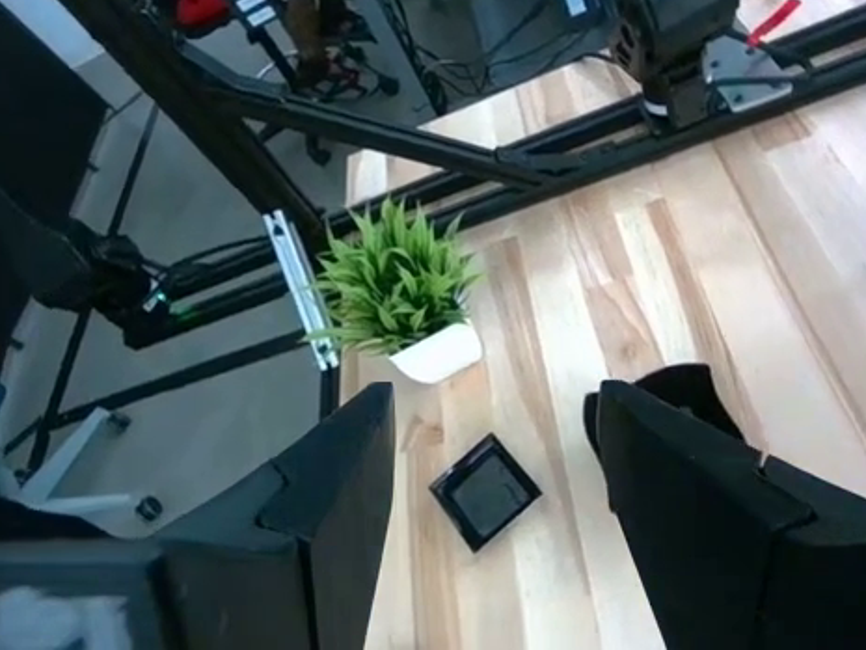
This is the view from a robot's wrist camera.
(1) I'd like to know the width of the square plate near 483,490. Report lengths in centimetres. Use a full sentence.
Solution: The square plate near 483,490 has a width of 5.9 centimetres.
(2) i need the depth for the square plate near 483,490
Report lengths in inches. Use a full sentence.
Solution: From where the picture was taken, the square plate near 483,490 is about 17.0 inches away.
